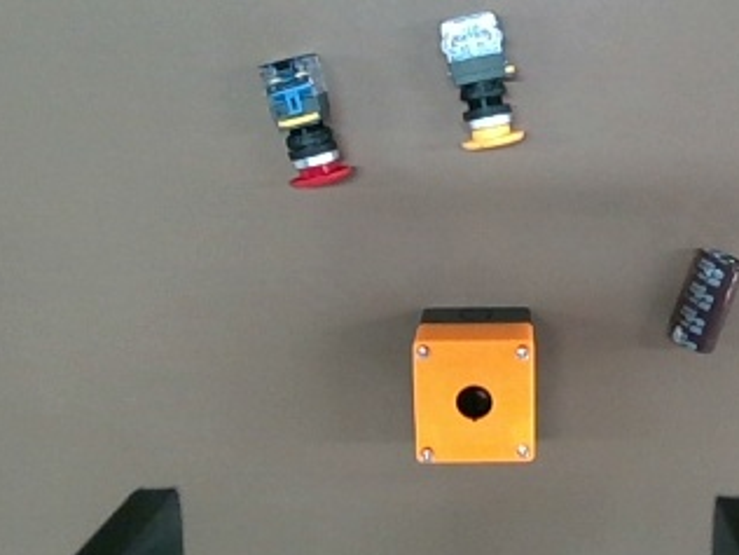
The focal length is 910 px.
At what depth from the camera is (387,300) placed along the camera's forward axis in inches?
23.83

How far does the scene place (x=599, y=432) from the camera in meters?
0.61

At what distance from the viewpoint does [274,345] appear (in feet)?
2.05

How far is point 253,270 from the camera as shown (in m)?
0.61

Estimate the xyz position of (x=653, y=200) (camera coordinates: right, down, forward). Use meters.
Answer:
(0.182, -0.049, 0.560)

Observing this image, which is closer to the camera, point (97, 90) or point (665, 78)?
point (665, 78)

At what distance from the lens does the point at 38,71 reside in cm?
59.3

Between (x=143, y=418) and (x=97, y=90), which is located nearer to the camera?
(x=97, y=90)

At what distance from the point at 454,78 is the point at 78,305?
29.3 centimetres

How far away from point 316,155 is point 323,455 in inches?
8.43

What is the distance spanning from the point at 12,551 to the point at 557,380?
0.40 meters

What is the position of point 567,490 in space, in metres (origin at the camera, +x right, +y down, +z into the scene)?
(0.137, 0.147, 0.627)

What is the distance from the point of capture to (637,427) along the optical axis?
0.61 meters

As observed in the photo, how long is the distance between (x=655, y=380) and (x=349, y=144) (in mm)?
256

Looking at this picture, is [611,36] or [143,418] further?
[143,418]

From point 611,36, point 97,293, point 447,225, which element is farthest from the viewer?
point 97,293

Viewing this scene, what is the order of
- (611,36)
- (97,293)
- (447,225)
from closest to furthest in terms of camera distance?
(611,36)
(447,225)
(97,293)

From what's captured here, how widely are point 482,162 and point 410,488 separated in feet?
0.76

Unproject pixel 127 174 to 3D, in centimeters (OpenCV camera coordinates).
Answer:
(-15.2, -6.7, 60.5)

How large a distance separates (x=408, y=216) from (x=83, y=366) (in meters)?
0.24

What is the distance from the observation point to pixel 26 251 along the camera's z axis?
24.80 inches

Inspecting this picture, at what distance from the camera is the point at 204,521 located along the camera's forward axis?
0.67 m

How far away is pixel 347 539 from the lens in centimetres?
66.0
